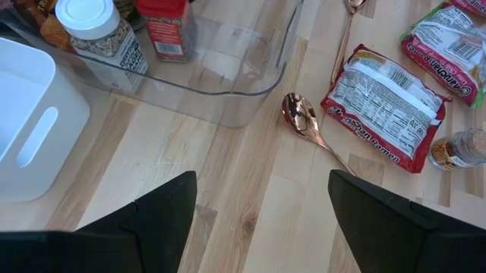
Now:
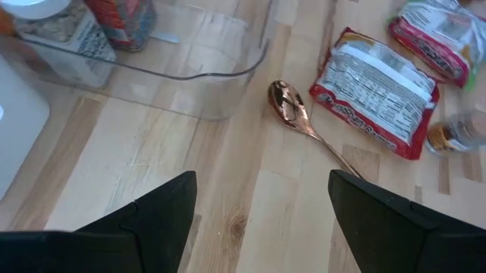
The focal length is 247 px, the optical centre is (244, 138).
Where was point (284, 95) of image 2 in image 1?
[297, 108]
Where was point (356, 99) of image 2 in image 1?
[364, 114]
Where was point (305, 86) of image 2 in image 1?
[318, 98]
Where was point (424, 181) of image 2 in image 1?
[425, 193]
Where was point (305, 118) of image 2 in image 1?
[316, 129]
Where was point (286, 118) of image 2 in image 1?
[298, 128]
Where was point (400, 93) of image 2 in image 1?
[406, 110]
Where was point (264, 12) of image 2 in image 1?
[283, 26]
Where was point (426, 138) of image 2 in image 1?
[429, 153]
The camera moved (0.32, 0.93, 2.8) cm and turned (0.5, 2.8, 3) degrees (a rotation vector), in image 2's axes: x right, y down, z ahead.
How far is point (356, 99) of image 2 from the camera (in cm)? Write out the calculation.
Same point in image 1: (364, 114)
Lens distortion: small
With the camera's turn undone = (364, 114) rotated by (-0.5, -2.8, -3) degrees = (348, 111)
Parallax in y = 111 - 99 = 12 px
Pixels from centre = 111 - 138 = -27 px
Depth = (focal length × move down - pixels from centre × move ahead) / parallax = (247 × 0.93 - (-27) × 2.8) / 12 = (229.71 - (-75.6)) / 12 = 305.31 / 12 = 25.4 cm
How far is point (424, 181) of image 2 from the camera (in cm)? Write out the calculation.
Same point in image 1: (425, 193)
Lens distortion: small
With the camera's turn undone = (425, 193) rotated by (-0.5, -2.8, -3) degrees = (410, 184)
Parallax in x = 410 - 424 = -14 px
Pixels from centre = 410 - 244 = 166 px
Depth = (focal length × move right - pixels from centre × move ahead) / parallax = (247 × 0.32 - 166 × 2.8) / (-14) = (79.04 - 464.8) / (-14) = -385.76 / (-14) = 27.6 cm
